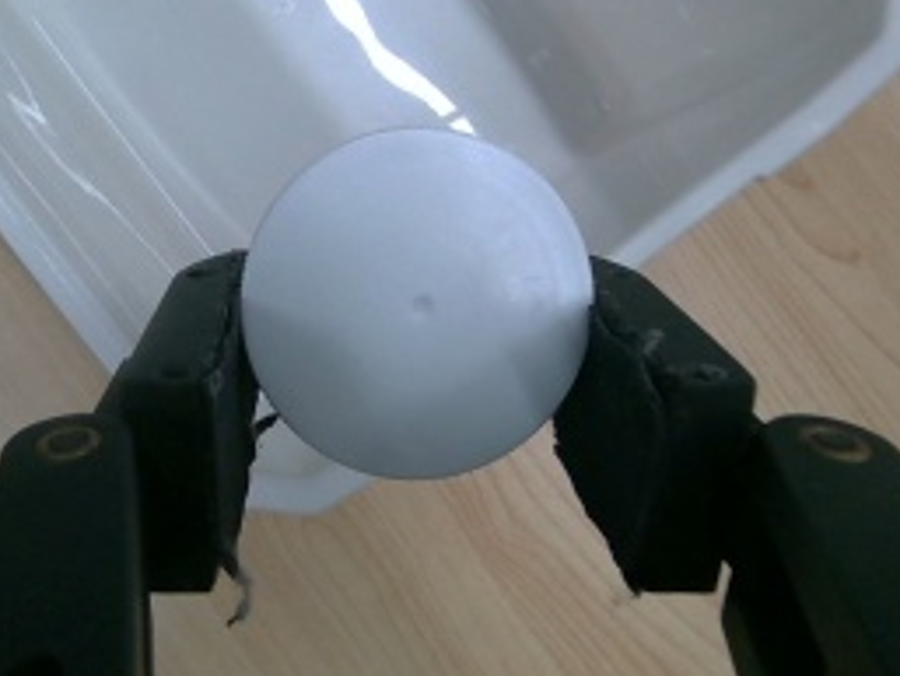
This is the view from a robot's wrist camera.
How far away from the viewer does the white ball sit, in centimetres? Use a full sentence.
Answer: From the viewpoint of this photo, the white ball is 8.8 cm away.
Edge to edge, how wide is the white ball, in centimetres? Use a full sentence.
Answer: Side to side, the width of the white ball is about 4.1 cm.
